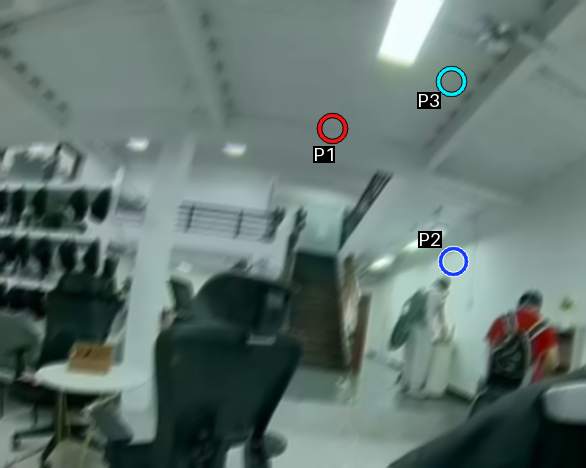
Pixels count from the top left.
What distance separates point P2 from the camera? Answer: 4.09 metres
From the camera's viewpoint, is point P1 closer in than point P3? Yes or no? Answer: No
